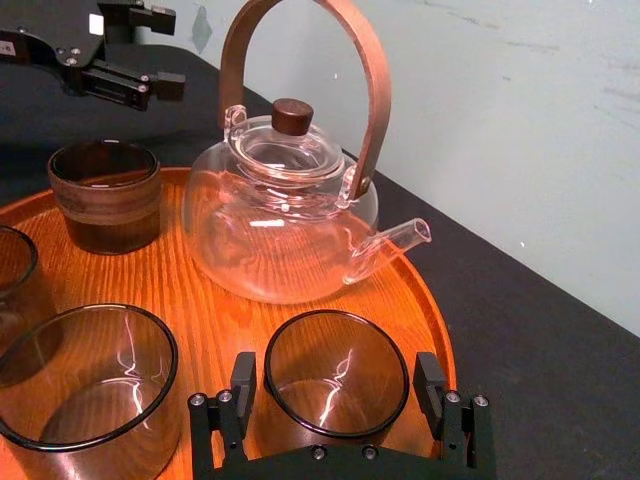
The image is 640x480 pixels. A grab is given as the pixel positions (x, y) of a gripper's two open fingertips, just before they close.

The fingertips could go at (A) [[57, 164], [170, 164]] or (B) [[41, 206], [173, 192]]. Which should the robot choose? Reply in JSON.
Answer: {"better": "B", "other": "slips"}

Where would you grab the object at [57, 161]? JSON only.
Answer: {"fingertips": [[39, 202], [174, 191]]}

